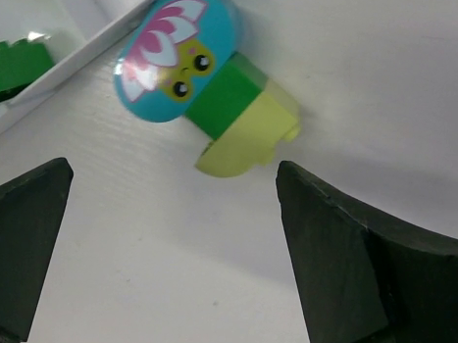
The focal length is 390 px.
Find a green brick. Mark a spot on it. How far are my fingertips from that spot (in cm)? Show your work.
Where the fingertips would meet: pixel (171, 168), depth ~ 14.9 cm
Green brick: pixel (239, 80), depth ~ 16.2 cm
Ahead = object depth - fingertip depth = 16.2 - 14.9 = 1.3 cm
Right of the fingertips ~ 2.8 cm
Down from the fingertips ~ -3.5 cm
Straight-line distance = sqrt(ahead**2 + right**2 + down**2) = sqrt(1.3**2 + 2.8**2 + (-3.5)**2) = 4.7 cm
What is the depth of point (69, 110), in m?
0.223
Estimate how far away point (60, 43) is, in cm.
20.7
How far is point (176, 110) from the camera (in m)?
0.172
